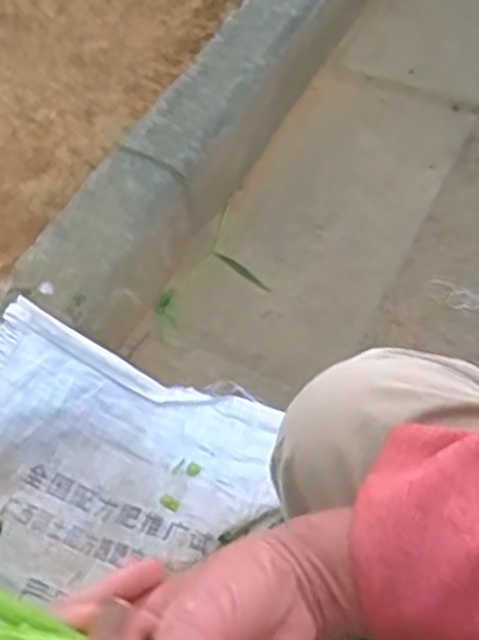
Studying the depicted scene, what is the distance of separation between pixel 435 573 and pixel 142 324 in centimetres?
73.1

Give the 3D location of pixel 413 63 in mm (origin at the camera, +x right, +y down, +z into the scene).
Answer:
(265, -390, 1245)

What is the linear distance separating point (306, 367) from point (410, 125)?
0.416m

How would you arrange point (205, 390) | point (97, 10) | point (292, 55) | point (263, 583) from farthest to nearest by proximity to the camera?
point (97, 10), point (292, 55), point (205, 390), point (263, 583)

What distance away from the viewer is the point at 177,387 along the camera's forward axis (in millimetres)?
978

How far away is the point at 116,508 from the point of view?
91.0cm

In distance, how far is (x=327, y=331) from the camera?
3.439 feet

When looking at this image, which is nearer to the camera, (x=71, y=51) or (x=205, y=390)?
(x=205, y=390)

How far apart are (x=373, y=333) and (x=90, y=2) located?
692 mm

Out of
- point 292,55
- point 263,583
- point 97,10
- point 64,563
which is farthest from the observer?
point 97,10

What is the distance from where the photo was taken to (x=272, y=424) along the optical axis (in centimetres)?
95.8

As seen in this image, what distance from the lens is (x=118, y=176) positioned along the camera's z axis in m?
1.004

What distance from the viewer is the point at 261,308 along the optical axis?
1.074m

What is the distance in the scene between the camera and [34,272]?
3.083 ft

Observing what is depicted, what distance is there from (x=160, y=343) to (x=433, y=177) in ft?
1.435

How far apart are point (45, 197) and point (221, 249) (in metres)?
0.239

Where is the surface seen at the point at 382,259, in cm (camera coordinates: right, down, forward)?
(18.7, -7.9, 108.5)

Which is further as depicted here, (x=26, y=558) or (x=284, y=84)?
(x=284, y=84)

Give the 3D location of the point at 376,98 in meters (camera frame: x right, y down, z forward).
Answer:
(0.206, -0.332, 1.232)

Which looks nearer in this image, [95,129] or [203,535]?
[203,535]

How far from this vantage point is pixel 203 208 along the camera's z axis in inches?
43.53

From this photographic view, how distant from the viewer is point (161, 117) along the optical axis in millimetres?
1052

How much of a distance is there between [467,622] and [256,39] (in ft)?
2.971
